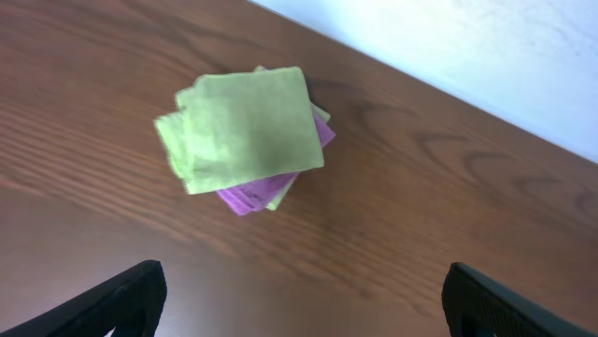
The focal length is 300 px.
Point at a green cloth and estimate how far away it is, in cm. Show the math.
Pixel: (239, 137)
Edge pixels: (164, 143), (311, 110)
Size in the image = sqrt((311 - 164)**2 + (143 - 110)**2) = 151 px
Physical size ~ 15.9 cm
Distance = focal length * physical size / size in the image = 300 * 15.9 / 151 = 31.6 cm
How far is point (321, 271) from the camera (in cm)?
38.8
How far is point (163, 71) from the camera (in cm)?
39.1
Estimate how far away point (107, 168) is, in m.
0.348
